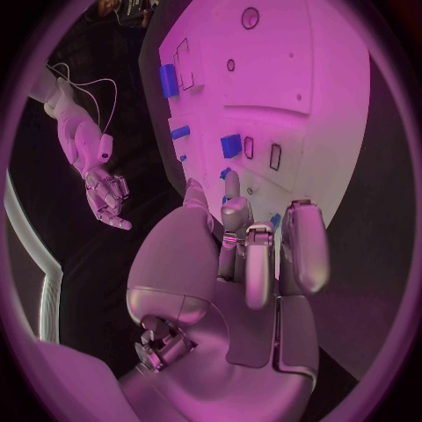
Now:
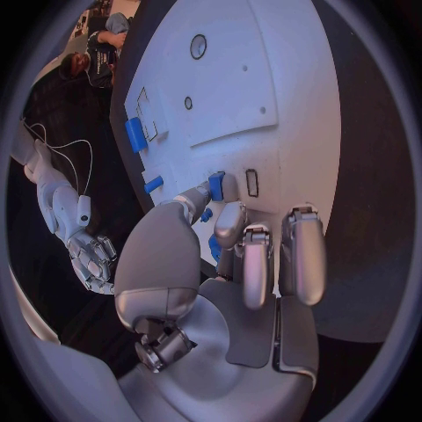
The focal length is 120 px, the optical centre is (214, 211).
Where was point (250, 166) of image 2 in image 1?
[276, 141]
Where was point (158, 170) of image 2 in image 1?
[187, 119]
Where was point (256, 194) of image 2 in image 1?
[276, 168]
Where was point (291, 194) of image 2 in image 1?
[307, 180]
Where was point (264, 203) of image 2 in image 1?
[281, 178]
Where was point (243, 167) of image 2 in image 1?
[271, 140]
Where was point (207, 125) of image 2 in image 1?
[245, 91]
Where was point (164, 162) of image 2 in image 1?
[194, 113]
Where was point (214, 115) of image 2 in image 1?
[253, 85]
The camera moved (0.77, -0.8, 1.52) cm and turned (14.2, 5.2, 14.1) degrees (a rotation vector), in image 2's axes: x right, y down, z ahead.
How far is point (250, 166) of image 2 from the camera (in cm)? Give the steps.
Same point in image 1: (276, 141)
Lens distortion: too large to triangulate
Depth by eye ~ 10.9 cm
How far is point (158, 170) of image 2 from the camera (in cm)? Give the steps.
Same point in image 1: (187, 119)
Lens distortion: too large to triangulate
Depth by eye ~ 21.9 cm
